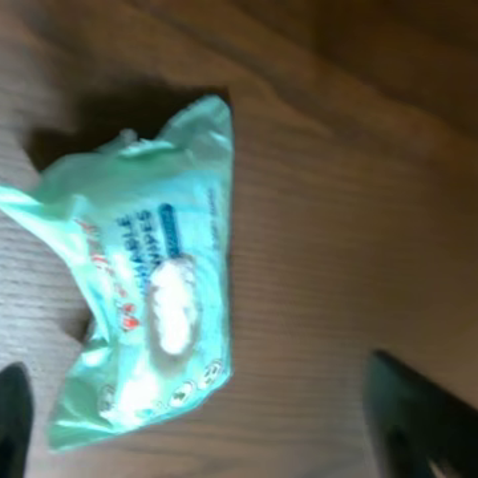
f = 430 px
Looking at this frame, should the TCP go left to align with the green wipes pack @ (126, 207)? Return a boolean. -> True
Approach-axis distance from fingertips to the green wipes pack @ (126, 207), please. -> 4.0 centimetres
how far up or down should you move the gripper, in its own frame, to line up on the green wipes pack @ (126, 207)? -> Up: 2.9 centimetres
